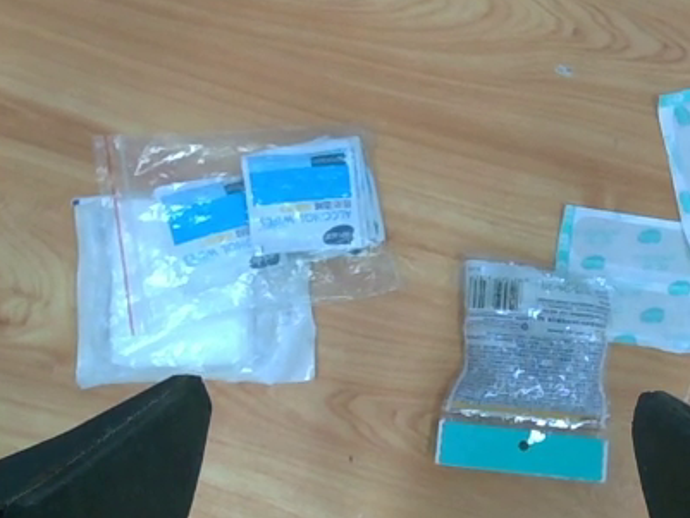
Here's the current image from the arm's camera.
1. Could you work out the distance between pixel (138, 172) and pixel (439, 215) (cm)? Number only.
14.0
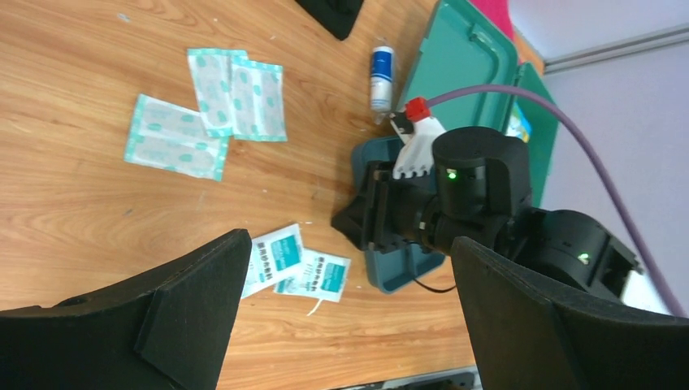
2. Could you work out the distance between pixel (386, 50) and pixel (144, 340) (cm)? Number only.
47.2
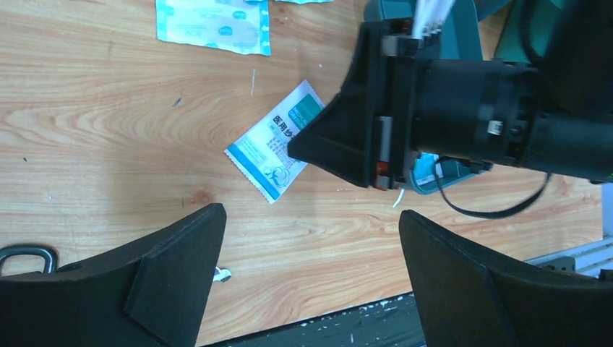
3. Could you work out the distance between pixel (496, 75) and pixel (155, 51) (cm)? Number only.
22.3
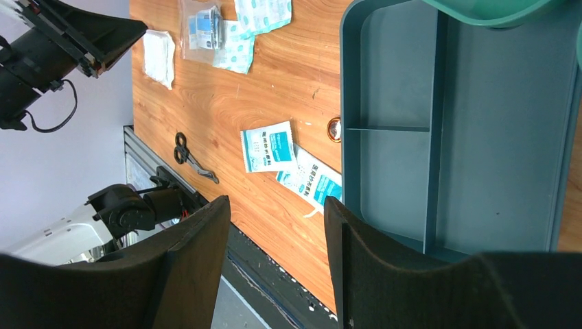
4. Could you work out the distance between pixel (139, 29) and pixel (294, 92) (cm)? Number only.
23.7
